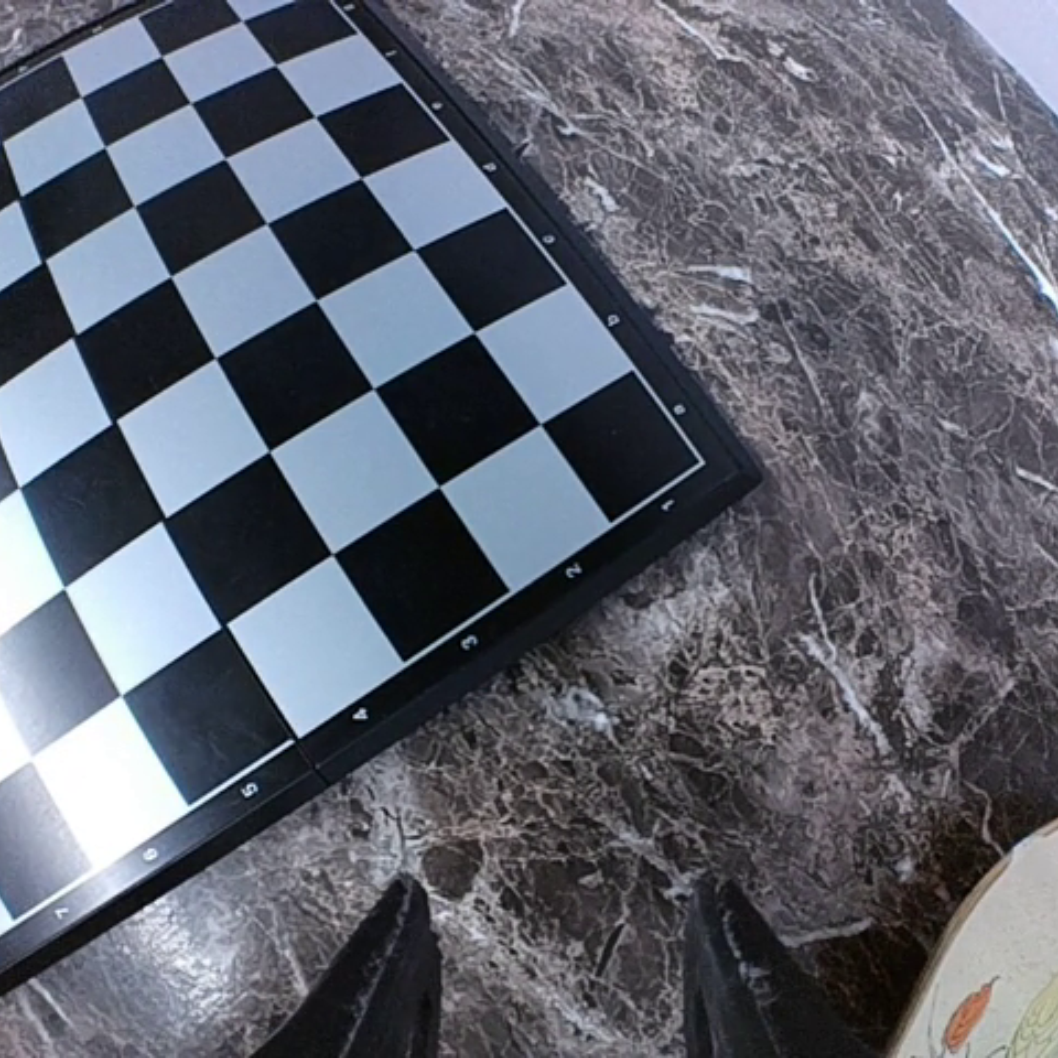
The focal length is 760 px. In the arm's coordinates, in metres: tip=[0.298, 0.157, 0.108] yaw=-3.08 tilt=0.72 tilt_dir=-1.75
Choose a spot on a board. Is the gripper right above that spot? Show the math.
Board: pixel (278, 419)
Going straight down, the gripper lands at: (484, 821)
Gap right in the picture ≈ -0.057 m
Gap up in the picture ≈ 0.101 m
Picture right, in the arm's axes = (cos(yaw), sin(yaw)) = (cos(-3.08), sin(-3.08)) = (-0.998, -0.062)
Picture up, in the arm's axes = (-sin(yaw), cos(yaw)) = (0.062, -0.998)
Move = gap right · picture right + gap up · picture up = -0.057 · (-0.998, -0.062) + 0.101 · (0.062, -0.998) = (0.063, -0.097) m
Target = tip + move = (0.298, 0.157) + (0.063, -0.097) = (0.361, 0.060) m
Length of the move = √(0.063² + (-0.097)²) = 0.116 m
Lined up (within 0.02 m)? 0.116 ≥ 0.02, so no
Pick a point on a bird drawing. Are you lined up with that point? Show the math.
Bird drawing: pixel (1052, 1023)
Going straight down, the gripper lands at: (484, 821)
Gap right in the picture ≈ 0.199 m
Gap up in the picture ≈ -0.097 m
Picture right, in the arm's axes = (cos(yaw), sin(yaw)) = (cos(-3.08), sin(-3.08)) = (-0.998, -0.062)
Picture up, in the arm's axes = (-sin(yaw), cos(yaw)) = (0.062, -0.998)
Move = gap right · picture right + gap up · picture up = 0.199 · (-0.998, -0.062) + (-0.097) · (0.062, -0.998) = (-0.205, 0.084) m
Target = tip + move = (0.298, 0.157) + (-0.205, 0.084) = (0.093, 0.241) m
Length of the move = √((-0.205)² + 0.084²) = 0.222 m
Lined up (within 0.02 m)? 0.222 ≥ 0.02, so no
